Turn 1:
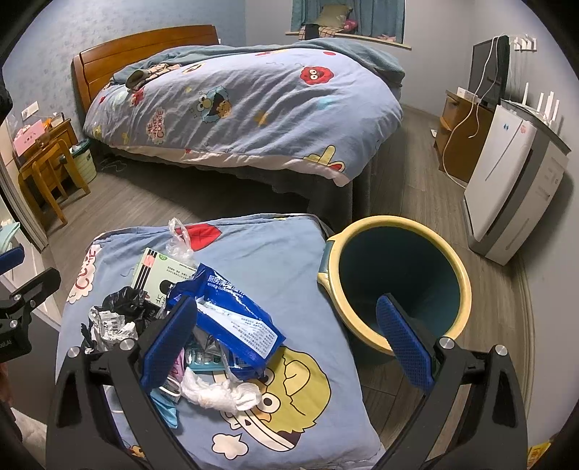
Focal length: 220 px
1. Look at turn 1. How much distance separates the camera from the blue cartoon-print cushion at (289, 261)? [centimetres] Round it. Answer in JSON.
{"result_cm": 36}
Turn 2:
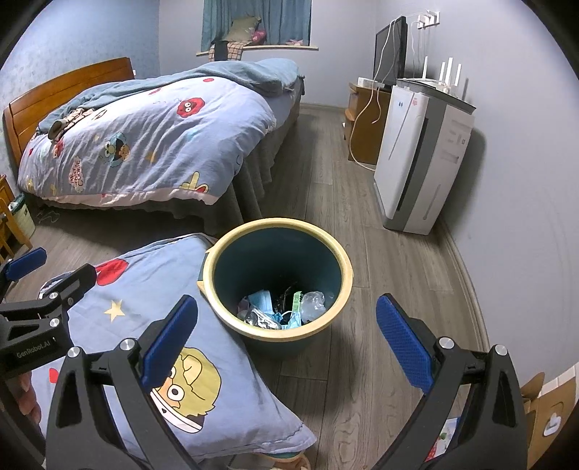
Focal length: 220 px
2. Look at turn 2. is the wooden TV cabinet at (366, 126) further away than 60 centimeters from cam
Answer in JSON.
{"result": true}
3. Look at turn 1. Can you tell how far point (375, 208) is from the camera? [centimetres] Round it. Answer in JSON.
{"result_cm": 82}
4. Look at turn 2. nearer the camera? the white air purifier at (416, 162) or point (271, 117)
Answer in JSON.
{"result": "point (271, 117)"}
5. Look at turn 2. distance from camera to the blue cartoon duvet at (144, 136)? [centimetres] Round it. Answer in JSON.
{"result_cm": 50}
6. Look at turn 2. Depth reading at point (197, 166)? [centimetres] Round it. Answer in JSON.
{"result_cm": 41}
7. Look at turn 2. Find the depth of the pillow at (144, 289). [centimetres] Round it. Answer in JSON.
{"result_cm": 36}
